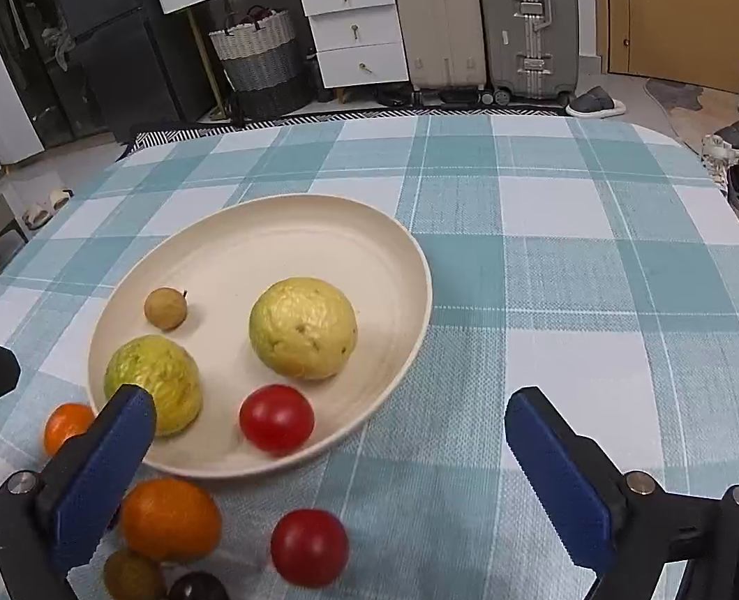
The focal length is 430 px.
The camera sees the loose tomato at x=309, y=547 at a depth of 129 mm.
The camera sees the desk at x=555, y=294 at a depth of 224 mm.
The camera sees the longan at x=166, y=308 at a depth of 233 mm.
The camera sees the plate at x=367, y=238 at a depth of 262 mm.
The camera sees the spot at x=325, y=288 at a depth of 189 mm.
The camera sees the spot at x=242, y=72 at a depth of 1525 mm.
